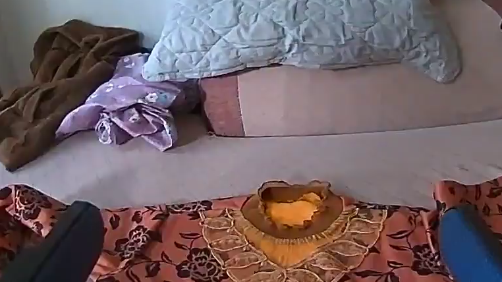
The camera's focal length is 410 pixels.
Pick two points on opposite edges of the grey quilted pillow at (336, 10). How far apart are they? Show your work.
True span ≈ 57.5 cm
Edges: (170, 9), (438, 11)
Apparent span = √((438 − 170)² + (11 − 9)²) = 268 px
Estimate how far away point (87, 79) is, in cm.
94.5
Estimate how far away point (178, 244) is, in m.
0.559
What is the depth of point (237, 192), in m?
0.680
